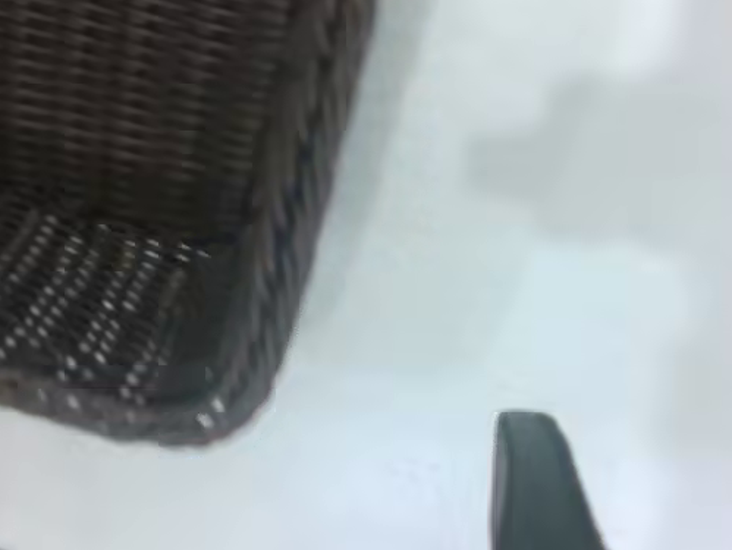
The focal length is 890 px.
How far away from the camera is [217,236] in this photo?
0.347 m

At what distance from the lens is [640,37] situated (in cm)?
31.1

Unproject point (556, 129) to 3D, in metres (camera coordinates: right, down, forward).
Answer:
(0.069, -0.053, 0.326)

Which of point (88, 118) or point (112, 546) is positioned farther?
point (112, 546)

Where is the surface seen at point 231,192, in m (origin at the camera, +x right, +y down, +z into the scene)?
(-0.052, -0.032, 0.341)

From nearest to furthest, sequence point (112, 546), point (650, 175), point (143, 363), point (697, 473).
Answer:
point (143, 363)
point (650, 175)
point (697, 473)
point (112, 546)

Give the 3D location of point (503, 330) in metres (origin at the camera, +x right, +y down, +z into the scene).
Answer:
(0.054, 0.022, 0.355)

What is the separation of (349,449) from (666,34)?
20.5cm

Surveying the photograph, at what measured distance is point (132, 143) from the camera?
1.124 ft

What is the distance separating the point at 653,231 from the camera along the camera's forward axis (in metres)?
0.333

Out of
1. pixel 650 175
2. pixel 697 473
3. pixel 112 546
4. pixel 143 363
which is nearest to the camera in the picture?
pixel 143 363

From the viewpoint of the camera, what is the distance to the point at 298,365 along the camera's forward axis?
14.75 inches

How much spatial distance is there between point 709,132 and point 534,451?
0.240 metres

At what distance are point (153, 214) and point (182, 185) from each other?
0.71 inches

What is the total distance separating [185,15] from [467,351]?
0.169 m

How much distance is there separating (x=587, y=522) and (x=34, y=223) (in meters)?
0.290

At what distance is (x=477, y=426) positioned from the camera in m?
0.370

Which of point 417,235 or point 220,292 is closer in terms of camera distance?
point 220,292

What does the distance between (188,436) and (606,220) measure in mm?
170

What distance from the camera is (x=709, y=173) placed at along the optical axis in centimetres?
32.3

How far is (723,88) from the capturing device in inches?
12.30

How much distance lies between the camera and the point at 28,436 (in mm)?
408

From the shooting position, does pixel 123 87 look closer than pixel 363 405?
Yes
